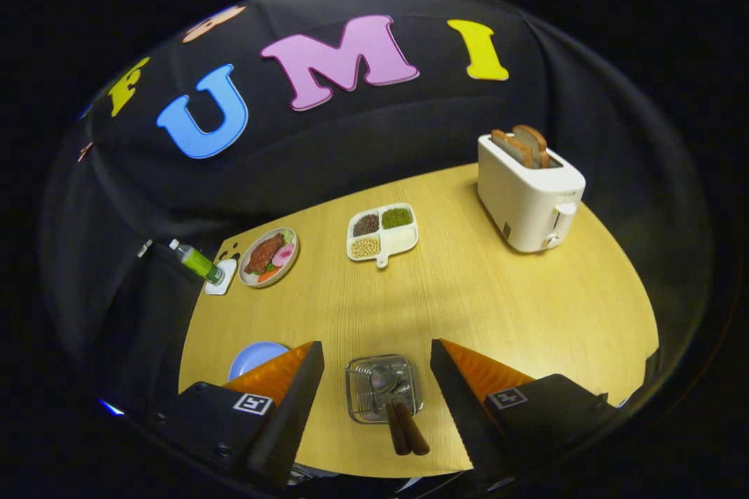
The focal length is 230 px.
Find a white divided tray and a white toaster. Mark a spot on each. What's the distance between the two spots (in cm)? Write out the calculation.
White divided tray: pixel (397, 239), depth ≈ 47.4 cm
White toaster: pixel (529, 196), depth ≈ 25.0 cm
Offset in the image plane ≈ 16.7 cm
Depth offset = 47.4 - 25.0 = 22.4 cm
Total distance = √(offset in the image plane² + depth offset²) = √(16.7² + 22.4²) = 27.9 cm
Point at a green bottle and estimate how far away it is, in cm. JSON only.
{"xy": [190, 256], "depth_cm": 50.6}
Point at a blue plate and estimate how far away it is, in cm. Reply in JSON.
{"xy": [259, 352], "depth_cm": 37.7}
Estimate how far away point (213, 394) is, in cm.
5.8
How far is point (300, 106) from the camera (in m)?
0.443
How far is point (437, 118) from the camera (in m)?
0.505
